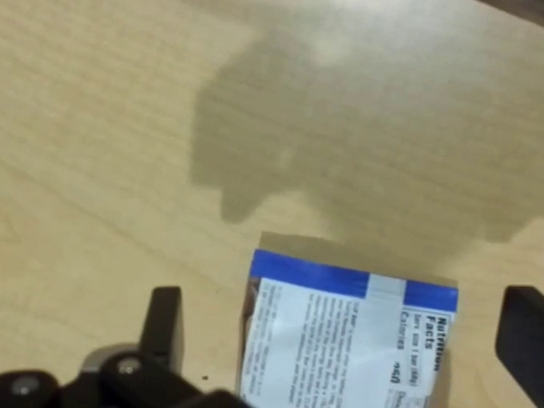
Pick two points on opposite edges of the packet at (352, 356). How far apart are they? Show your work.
Real size ≈ 7.0 cm
Edge pixels: (243, 332), (438, 375)
Size in the image = sqrt((438 - 243)^2 + (375 - 332)^2) = 200 px
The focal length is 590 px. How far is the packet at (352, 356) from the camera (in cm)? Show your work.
Depth = focal length * real size / size in the image = 590 * 7.0 / 200 = 20.6 cm
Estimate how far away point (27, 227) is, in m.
0.227
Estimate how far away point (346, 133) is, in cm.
21.1
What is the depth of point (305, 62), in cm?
21.2
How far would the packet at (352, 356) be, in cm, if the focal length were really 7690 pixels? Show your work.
Depth = focal length * real size / size in the image = 7690 * 7.0 / 200 = 269.1 cm
